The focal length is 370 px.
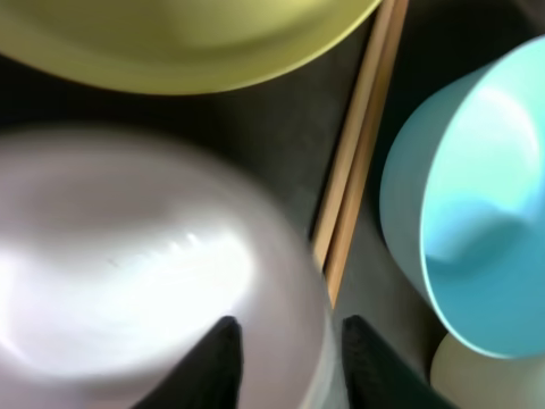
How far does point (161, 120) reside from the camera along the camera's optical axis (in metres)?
0.13

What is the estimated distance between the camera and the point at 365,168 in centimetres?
15.7

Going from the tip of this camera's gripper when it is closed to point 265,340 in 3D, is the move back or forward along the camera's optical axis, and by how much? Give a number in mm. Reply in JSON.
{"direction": "forward", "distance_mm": 55}

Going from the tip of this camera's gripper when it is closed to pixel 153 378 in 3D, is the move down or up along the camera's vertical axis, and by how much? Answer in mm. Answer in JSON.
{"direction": "down", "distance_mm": 34}

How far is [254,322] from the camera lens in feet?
0.49

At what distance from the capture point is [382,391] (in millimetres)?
58

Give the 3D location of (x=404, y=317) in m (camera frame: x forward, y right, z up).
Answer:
(0.180, 0.066, -0.056)

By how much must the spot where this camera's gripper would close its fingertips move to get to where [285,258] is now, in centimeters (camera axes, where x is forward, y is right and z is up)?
(5.2, 0.2, 1.2)

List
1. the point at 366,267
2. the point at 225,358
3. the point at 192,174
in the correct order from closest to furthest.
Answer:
the point at 225,358, the point at 192,174, the point at 366,267

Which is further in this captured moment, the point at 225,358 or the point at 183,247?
the point at 183,247

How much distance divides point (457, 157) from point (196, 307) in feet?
0.44

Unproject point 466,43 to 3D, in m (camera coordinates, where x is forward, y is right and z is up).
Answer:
(0.161, 0.087, 0.072)

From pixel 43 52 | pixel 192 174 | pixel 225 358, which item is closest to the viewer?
pixel 225 358

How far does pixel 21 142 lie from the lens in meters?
0.12

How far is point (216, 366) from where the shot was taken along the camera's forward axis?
68 mm

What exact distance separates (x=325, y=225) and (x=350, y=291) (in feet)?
0.12

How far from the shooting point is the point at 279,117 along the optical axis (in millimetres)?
144

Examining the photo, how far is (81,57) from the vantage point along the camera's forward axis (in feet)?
0.37

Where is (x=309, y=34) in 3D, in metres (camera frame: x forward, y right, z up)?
(0.128, 0.013, 0.059)

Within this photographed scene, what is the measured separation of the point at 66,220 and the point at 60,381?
0.06 meters

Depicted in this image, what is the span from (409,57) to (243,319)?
0.13 metres

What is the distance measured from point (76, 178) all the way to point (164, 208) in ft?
0.10

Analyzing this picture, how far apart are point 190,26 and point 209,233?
73 millimetres

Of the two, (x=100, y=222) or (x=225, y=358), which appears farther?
(x=100, y=222)

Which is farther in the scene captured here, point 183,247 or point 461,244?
point 461,244

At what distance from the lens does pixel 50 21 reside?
11.5 cm

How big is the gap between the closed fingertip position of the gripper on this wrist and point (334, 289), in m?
0.07
